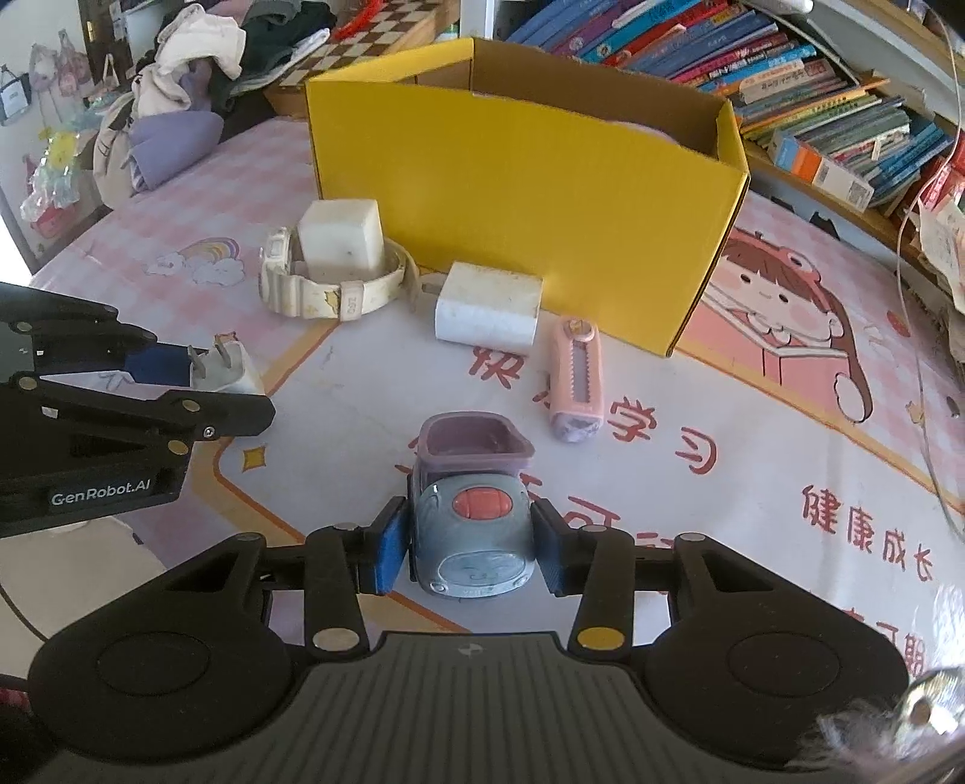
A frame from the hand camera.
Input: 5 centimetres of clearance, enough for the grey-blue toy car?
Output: yep
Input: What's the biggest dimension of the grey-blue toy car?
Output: around 5.8 centimetres
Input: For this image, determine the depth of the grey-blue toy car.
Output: around 11.7 centimetres
